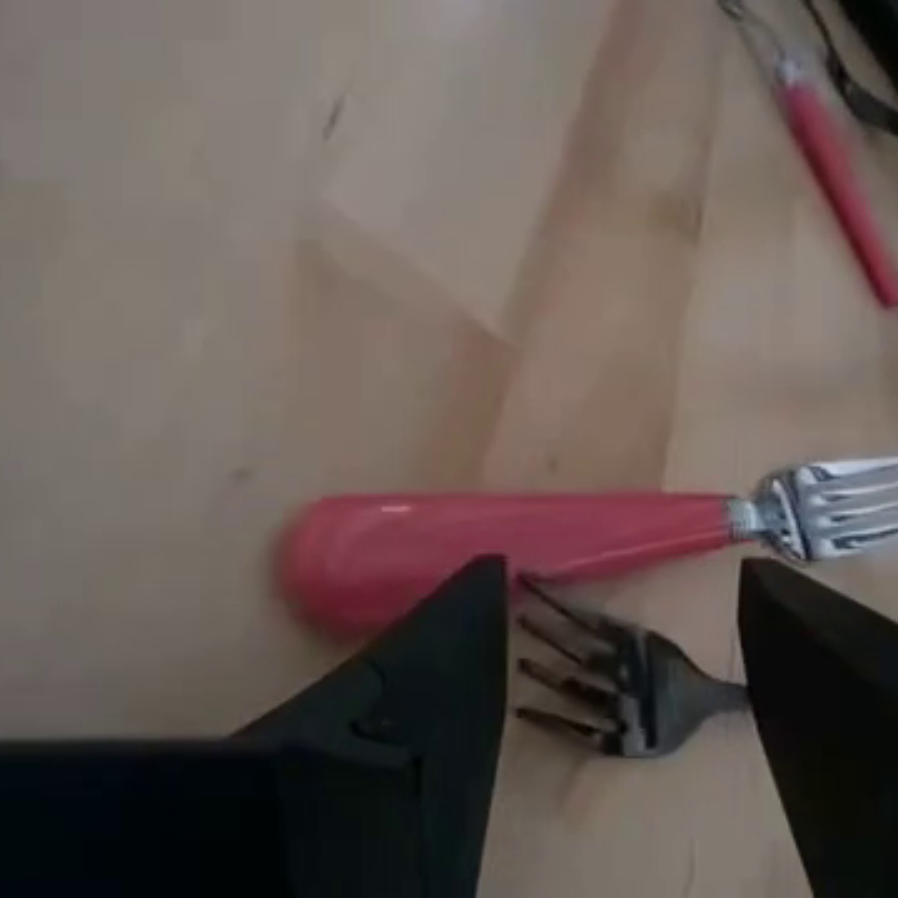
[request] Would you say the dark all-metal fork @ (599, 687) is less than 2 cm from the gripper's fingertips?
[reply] No.
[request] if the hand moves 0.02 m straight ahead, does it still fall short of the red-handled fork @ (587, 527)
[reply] Yes.
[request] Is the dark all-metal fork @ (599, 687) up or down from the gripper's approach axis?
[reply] Down.
